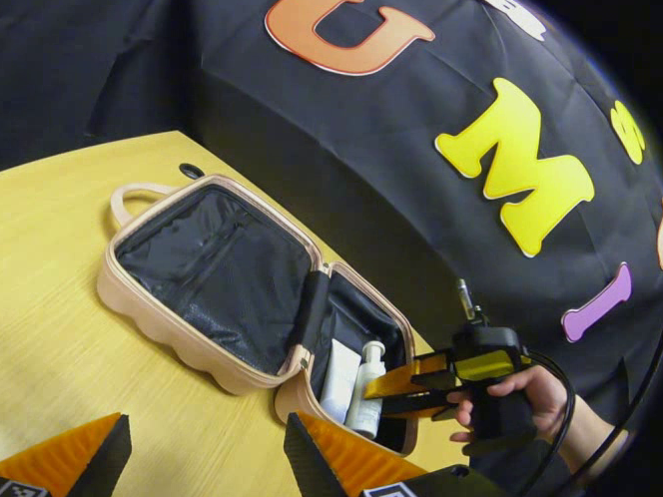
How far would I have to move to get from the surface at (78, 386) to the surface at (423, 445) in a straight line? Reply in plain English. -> Close to 56.6 cm.
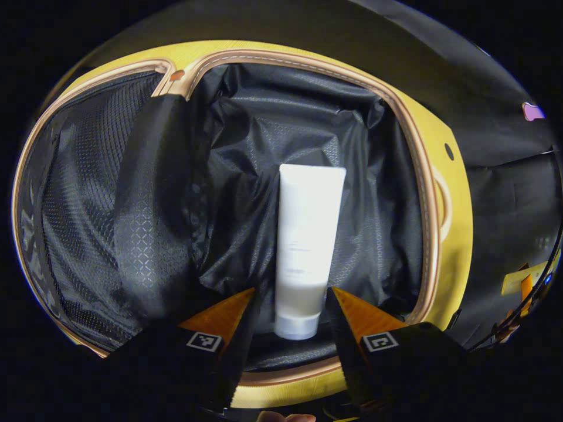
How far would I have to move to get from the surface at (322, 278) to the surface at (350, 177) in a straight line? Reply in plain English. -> Close to 11.4 cm.
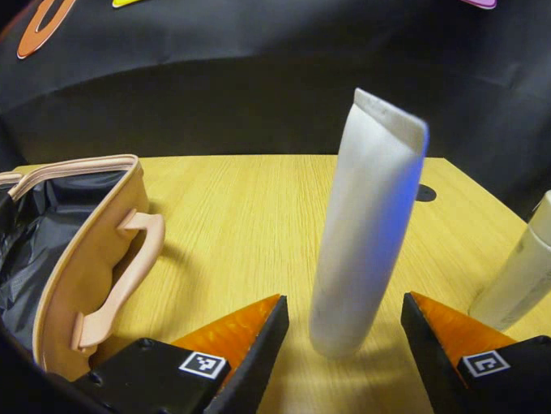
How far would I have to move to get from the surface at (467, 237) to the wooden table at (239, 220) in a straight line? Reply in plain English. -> Close to 25.8 cm.
